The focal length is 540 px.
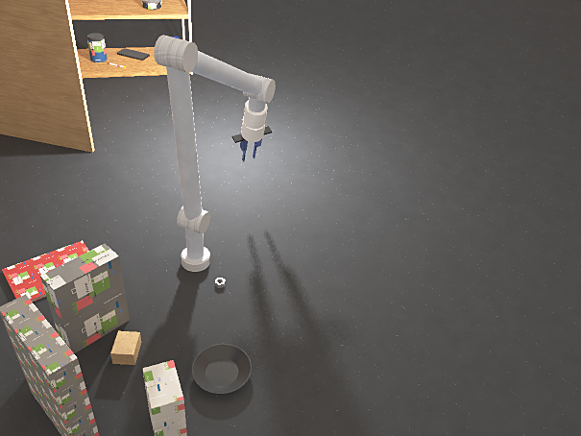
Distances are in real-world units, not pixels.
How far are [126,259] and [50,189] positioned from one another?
438 millimetres

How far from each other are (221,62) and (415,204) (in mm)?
923

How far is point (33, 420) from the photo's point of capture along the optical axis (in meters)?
1.189

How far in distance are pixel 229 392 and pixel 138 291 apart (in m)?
0.416

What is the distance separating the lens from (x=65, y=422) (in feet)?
3.445

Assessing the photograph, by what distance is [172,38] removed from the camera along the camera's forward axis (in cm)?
113.6

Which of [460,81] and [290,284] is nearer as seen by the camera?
[290,284]

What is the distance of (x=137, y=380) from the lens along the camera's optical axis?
4.207ft

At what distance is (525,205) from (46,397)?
1640mm

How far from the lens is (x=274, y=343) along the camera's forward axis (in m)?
1.395

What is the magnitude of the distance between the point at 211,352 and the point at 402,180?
102.2 centimetres

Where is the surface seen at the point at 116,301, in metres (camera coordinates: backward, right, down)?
(-1.343, -0.426, 0.204)

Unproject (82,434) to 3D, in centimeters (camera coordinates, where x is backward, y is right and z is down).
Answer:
(-110.8, -42.2, 43.8)

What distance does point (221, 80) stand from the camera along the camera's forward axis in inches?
50.94

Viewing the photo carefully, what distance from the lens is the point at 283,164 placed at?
2.026 m

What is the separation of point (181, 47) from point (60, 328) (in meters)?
0.713

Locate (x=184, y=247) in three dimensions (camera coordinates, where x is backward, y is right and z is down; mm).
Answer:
(-1643, -317, 88)

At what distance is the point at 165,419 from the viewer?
108.9 cm

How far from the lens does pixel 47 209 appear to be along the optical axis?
172.5cm
